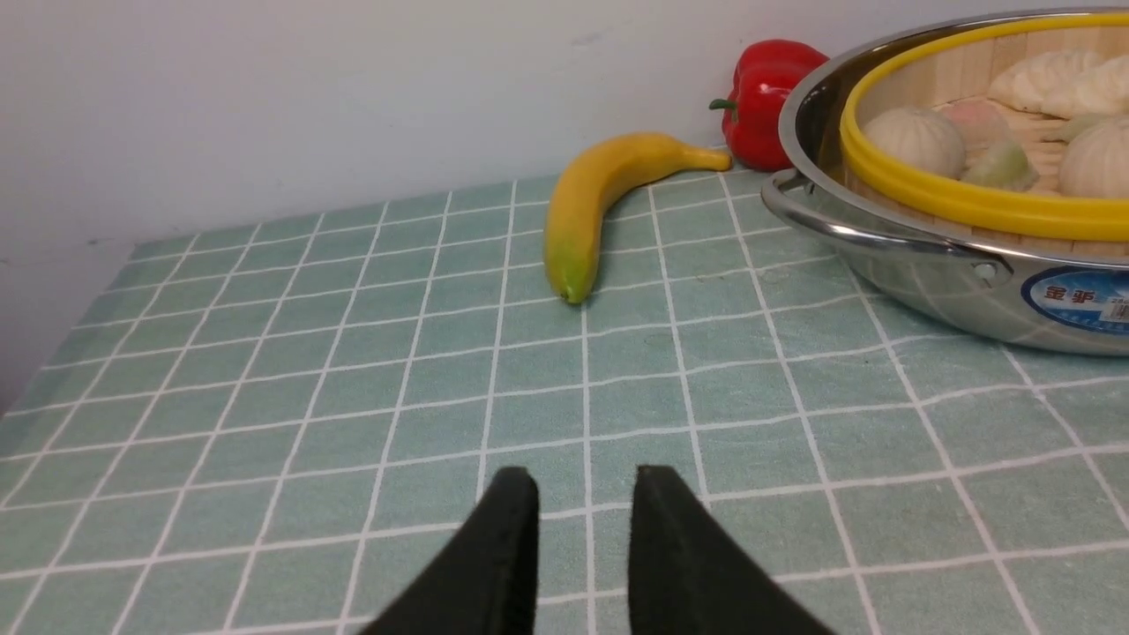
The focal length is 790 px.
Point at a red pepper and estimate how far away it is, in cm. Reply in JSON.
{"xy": [778, 63], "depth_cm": 48.4}
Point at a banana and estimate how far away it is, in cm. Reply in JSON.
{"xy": [632, 160], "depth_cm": 50.4}
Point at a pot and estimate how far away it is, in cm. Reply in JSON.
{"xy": [1025, 296], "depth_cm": 31.1}
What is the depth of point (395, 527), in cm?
32.3
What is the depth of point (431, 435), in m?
0.363
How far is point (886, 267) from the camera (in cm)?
34.9
